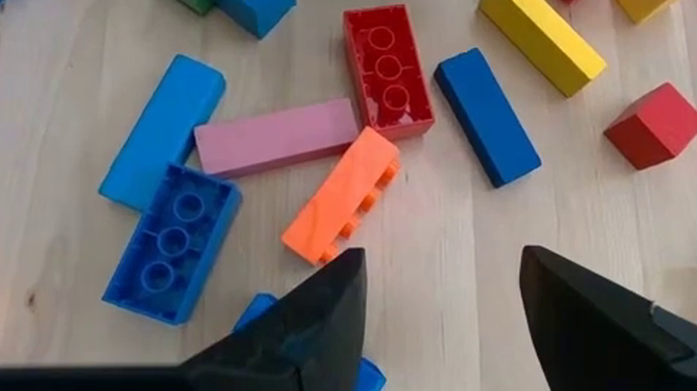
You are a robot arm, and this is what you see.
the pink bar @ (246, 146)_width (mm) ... 25
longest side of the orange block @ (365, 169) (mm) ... 63
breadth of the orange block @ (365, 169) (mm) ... 22
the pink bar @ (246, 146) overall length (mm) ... 75
